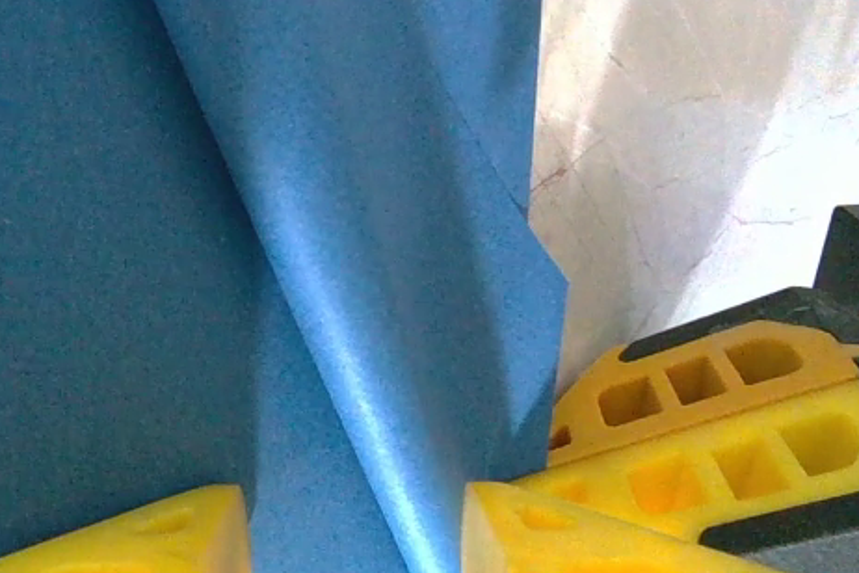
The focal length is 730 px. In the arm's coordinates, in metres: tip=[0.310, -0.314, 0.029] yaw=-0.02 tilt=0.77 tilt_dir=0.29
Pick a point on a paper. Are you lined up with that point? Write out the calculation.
Paper: pixel (4, 168)
Spot straight below the gripper: (305, 493)
Gap right in the picture ≈ -0.034 m
Gap up in the picture ≈ 0.047 m
Picture right, in the arm's axes = (cos(yaw), sin(yaw)) = (cos(-0.02), sin(-0.02)) = (1.000, -0.020)
Picture up, in the arm's axes = (-sin(yaw), cos(yaw)) = (0.020, 1.000)
Move = gap right × picture right + gap up × picture up = -0.034 × (1.000, -0.020) + 0.047 × (0.020, 1.000) = (-0.033, 0.048) m
Target = tip + move = (0.310, -0.314) + (-0.033, 0.048) = (0.277, -0.266) m
Length of the move = √((-0.033)² + 0.048²) = 0.058 m
Lined up (within 0.02 m)? 0.058 ≥ 0.02, so no
